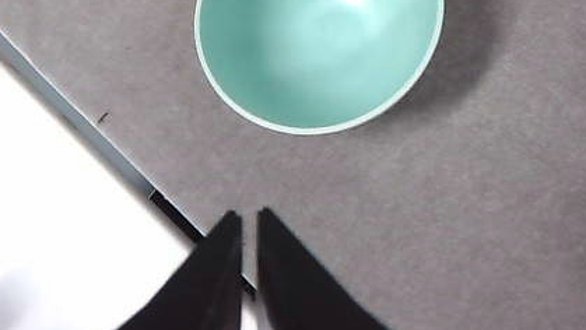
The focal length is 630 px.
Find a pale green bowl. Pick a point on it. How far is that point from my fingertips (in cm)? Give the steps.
Where the fingertips would meet: pixel (251, 230), depth ≈ 12.3 cm
Pale green bowl: pixel (320, 10), depth ≈ 35.2 cm
Ahead = object depth − fingertip depth = 35.2 − 12.3 = 22.9 cm
Right of the fingertips ≈ 4.1 cm
Down from the fingertips ≈ -6.8 cm
Distance = √(ahead² + right² + down²) = √(22.9² + 4.1² + (-6.8)²) = 24.2 cm
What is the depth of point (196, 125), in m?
0.365
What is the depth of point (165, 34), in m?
0.386
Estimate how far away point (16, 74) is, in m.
0.417
